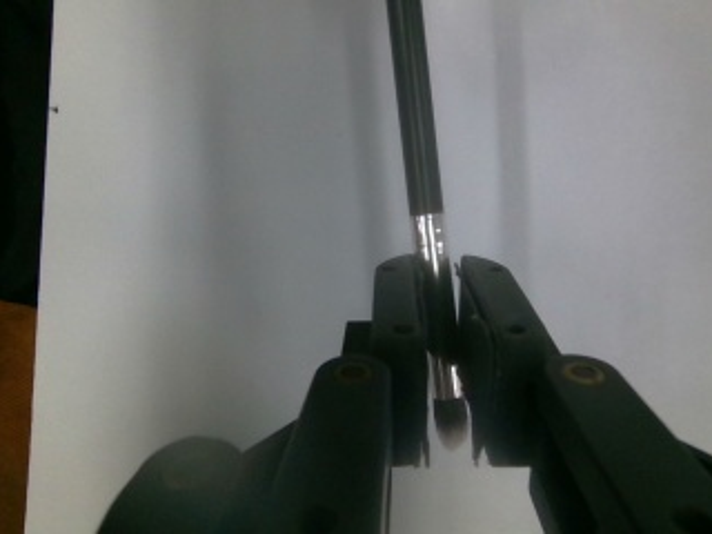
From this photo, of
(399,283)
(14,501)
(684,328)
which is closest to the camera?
(399,283)

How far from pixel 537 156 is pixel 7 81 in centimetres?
24.0

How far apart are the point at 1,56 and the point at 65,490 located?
19.8 cm

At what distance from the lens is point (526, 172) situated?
0.147 meters

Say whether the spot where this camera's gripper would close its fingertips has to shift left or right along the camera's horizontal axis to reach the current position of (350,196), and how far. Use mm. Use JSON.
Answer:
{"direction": "left", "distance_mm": 19}

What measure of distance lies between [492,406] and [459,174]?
0.092m

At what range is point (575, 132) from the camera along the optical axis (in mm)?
145

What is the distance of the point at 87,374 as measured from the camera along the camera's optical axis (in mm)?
162

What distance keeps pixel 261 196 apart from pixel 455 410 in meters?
0.096

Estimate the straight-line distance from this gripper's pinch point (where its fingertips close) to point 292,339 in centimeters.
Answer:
6.0

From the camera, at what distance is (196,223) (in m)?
0.158

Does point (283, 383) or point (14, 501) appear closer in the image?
point (283, 383)

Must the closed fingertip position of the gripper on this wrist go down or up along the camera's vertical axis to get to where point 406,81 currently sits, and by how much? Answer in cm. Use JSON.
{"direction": "up", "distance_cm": 3.8}

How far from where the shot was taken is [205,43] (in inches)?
6.16

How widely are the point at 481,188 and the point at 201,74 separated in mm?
96

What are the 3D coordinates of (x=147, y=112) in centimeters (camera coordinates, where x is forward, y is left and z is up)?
(15.9, 6.6, 4.9)

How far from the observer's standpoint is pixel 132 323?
160 millimetres

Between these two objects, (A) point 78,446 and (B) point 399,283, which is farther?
(A) point 78,446

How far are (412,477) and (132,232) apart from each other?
0.119 meters

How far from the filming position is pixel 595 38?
14.4cm

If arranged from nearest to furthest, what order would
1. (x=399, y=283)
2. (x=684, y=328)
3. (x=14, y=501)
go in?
1. (x=399, y=283)
2. (x=684, y=328)
3. (x=14, y=501)

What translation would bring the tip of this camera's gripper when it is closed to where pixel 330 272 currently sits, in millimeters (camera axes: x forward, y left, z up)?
(43, 26, 5)

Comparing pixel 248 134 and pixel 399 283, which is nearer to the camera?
pixel 399 283

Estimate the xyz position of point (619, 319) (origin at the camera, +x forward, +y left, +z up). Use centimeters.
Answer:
(14.5, -8.3, -1.6)

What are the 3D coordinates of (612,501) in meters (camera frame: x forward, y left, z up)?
(0.048, -0.027, -0.024)

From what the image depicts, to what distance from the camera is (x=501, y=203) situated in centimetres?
14.8

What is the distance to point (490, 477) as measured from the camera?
0.151 m
